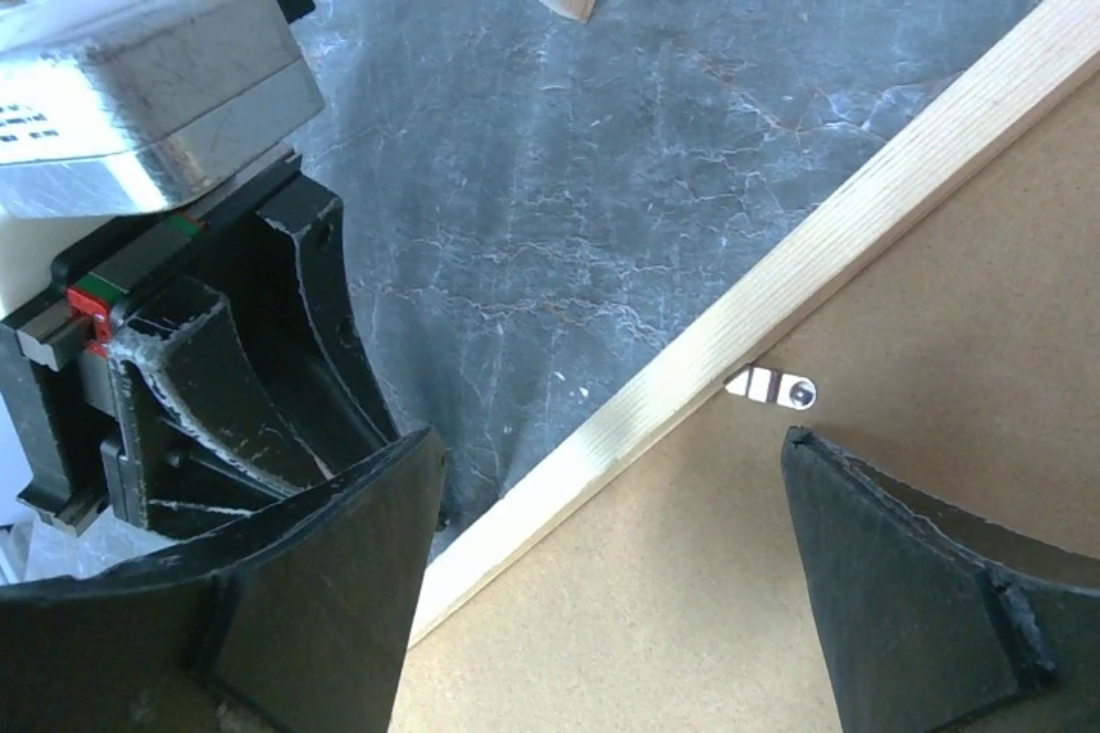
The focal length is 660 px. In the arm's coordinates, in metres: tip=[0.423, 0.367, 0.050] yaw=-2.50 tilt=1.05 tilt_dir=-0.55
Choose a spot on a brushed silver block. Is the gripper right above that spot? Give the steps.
Brushed silver block: at (142, 107)
Going straight down, the gripper lands at: (674, 437)
Error right in the image ≈ -0.020 m
Error up in the image ≈ 0.050 m
Image right, in the arm's axes = (cos(yaw), sin(yaw)) = (cos(-2.50), sin(-2.50)) = (-0.801, -0.598)
Image up, in the arm's axes = (-sin(yaw), cos(yaw)) = (0.598, -0.801)
Move = error right × image right + error up × image up = -0.020 × (-0.801, -0.598) + 0.050 × (0.598, -0.801) = (0.046, -0.028) m
New position = tip + move = (0.423, 0.367) + (0.046, -0.028) = (0.469, 0.339) m
Distance to move = √(0.046² + (-0.028)²) = 0.054 m
Lined up (within 0.02 m)? 0.054 ≥ 0.02, so no
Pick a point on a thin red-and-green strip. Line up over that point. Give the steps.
Thin red-and-green strip: at (97, 292)
Going straight down, the gripper lands at: (674, 437)
Error right in the image ≈ -0.071 m
Error up in the image ≈ 0.030 m
Image right, in the arm's axes = (cos(yaw), sin(yaw)) = (cos(-2.50), sin(-2.50)) = (-0.801, -0.598)
Image up, in the arm's axes = (-sin(yaw), cos(yaw)) = (0.598, -0.801)
Move = error right × image right + error up × image up = -0.071 × (-0.801, -0.598) + 0.030 × (0.598, -0.801) = (0.075, 0.018) m
New position = tip + move = (0.423, 0.367) + (0.075, 0.018) = (0.498, 0.385) m
Distance to move = √(0.075² + 0.018²) = 0.077 m
Lined up before the move (within 0.02 m)? 0.077 ≥ 0.02, so no
